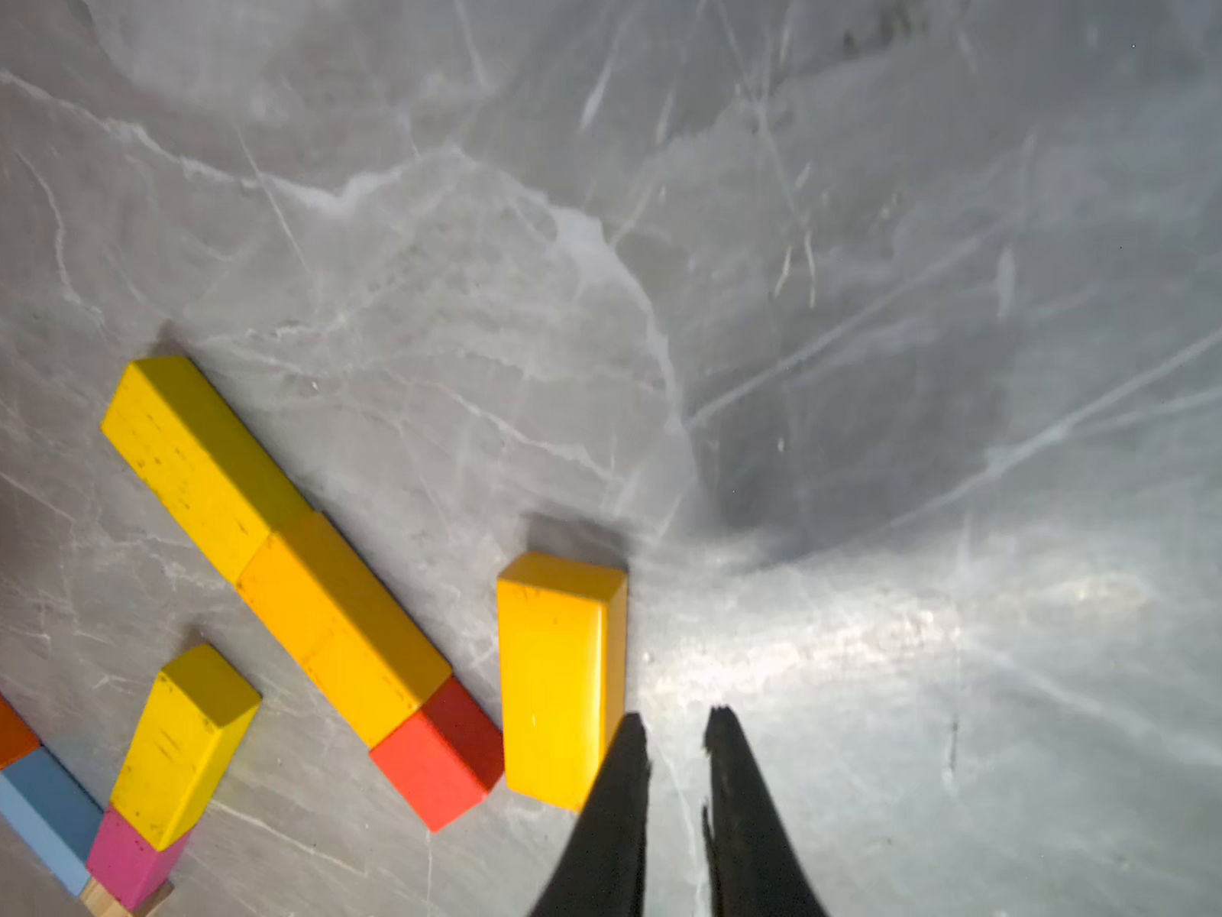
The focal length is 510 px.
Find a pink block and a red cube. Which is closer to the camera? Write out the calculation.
Pink block: pixel (127, 864), depth ≈ 21.8 cm
Red cube: pixel (438, 759), depth ≈ 14.8 cm
Comparison: 14.8 < 21.8
Closer to the camera: red cube
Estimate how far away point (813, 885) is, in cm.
13.7
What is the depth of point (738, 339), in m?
0.108
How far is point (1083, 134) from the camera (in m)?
0.085
